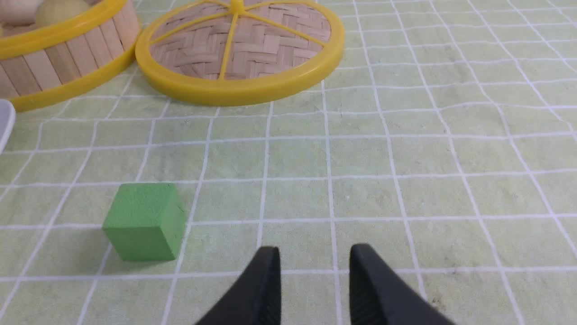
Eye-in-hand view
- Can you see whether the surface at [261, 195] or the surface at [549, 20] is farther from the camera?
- the surface at [549, 20]
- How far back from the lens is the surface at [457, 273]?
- about 24.5 centimetres
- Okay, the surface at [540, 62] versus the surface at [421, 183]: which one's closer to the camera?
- the surface at [421, 183]
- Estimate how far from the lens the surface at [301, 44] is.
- about 42.3 centimetres
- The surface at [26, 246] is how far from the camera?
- about 27.3 centimetres
